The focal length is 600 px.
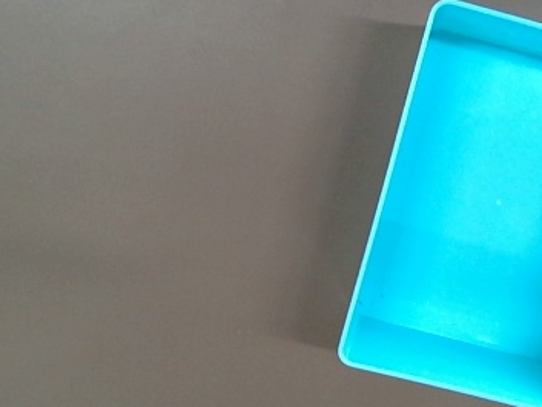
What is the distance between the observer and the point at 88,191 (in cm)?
63.6

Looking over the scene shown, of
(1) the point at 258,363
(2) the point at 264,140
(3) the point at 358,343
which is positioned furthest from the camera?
(1) the point at 258,363

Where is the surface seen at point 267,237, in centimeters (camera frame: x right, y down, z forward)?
(-0.2, 3.5, 61.4)

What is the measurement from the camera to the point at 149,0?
0.591 metres

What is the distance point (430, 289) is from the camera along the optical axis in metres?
0.594

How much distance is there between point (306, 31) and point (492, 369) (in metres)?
0.371

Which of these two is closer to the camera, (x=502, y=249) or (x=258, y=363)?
(x=502, y=249)

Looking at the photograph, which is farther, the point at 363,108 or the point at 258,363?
the point at 258,363

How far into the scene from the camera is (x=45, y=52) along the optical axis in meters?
0.617

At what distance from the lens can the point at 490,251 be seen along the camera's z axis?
576 millimetres

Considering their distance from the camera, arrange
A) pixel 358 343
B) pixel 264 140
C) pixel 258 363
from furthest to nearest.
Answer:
1. pixel 258 363
2. pixel 264 140
3. pixel 358 343

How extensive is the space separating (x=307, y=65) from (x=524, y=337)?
0.354 meters

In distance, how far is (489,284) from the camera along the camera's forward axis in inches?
22.92

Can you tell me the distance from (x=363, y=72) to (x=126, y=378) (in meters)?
0.410

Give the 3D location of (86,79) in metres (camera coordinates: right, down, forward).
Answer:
(-0.177, -0.121, 0.615)

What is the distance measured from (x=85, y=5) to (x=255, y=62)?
0.171 meters

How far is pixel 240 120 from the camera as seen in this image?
59.7 centimetres

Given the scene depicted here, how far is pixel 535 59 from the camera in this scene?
0.537 metres

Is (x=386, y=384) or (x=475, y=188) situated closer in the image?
(x=475, y=188)

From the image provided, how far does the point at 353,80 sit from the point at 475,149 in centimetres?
13.6

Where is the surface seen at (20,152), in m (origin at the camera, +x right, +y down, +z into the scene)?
(-0.248, -0.051, 0.640)

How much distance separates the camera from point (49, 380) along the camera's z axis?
0.683 meters

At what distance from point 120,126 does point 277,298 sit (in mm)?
233
